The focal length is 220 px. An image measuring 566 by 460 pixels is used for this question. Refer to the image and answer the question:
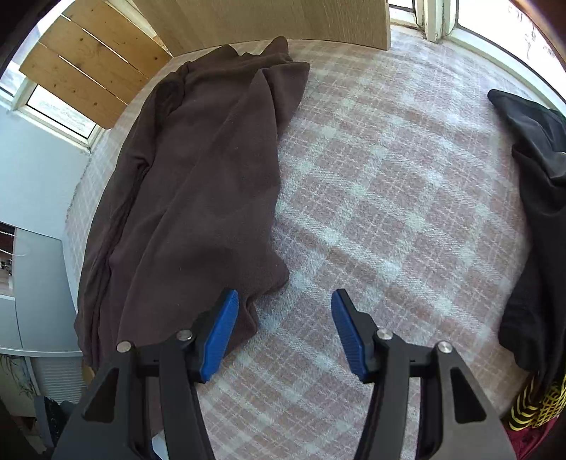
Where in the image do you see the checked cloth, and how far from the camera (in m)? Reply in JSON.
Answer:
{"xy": [389, 198], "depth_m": 0.120}

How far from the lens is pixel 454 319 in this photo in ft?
0.296

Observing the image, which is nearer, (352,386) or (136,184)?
(352,386)

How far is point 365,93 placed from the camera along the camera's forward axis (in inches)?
5.53

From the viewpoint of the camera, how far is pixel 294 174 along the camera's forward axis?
0.147 meters

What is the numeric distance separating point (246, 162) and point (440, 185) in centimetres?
13.3

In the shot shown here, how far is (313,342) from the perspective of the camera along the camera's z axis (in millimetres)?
118

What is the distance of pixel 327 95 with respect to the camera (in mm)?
153

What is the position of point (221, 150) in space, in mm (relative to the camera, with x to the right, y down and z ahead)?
(-49, -66, 155)

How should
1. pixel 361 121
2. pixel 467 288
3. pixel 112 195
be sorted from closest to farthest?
pixel 467 288
pixel 361 121
pixel 112 195

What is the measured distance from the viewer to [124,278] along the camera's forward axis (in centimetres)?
18.3

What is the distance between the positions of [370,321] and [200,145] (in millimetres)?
192

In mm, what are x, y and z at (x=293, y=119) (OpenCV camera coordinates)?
(7, -95, 158)

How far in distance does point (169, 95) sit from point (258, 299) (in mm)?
261

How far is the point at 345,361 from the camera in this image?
0.109 metres

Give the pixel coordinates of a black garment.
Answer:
[538, 219]

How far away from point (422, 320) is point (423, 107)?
15.0cm

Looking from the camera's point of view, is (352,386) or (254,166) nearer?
(352,386)

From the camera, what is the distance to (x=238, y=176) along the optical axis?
0.149 meters
